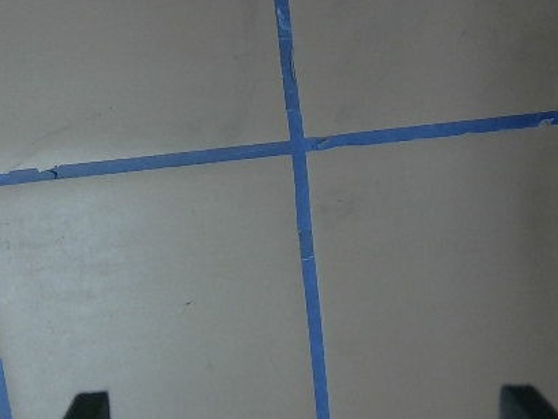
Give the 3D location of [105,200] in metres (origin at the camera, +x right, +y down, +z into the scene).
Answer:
(-0.127, -0.006, 0.463)

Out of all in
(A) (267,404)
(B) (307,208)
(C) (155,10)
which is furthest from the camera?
(A) (267,404)

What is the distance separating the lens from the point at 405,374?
0.50 metres

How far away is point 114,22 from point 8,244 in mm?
182

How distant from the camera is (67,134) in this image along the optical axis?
1.486 feet

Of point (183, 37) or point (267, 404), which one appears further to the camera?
point (267, 404)

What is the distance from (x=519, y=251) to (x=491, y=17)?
17.1 centimetres

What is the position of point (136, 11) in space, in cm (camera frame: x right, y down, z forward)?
(-10.0, -13.9, 43.6)

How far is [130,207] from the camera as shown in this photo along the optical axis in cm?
46.5

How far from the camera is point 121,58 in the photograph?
44.2 centimetres

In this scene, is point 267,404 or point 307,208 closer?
point 307,208

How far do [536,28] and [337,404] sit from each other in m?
0.31

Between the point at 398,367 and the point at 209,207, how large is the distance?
0.618ft

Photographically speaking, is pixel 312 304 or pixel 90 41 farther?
pixel 312 304

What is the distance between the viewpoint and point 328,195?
1.531 feet

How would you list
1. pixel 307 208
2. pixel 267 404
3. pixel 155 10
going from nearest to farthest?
pixel 155 10 < pixel 307 208 < pixel 267 404

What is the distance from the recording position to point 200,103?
17.74 inches

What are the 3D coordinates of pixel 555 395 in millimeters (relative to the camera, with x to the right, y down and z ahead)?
(211, 141, 503)

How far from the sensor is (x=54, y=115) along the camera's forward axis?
0.45 meters

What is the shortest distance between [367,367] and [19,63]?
34.0 centimetres

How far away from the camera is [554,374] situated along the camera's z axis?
0.50 metres

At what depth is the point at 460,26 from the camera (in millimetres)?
444

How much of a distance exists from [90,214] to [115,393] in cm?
14.2
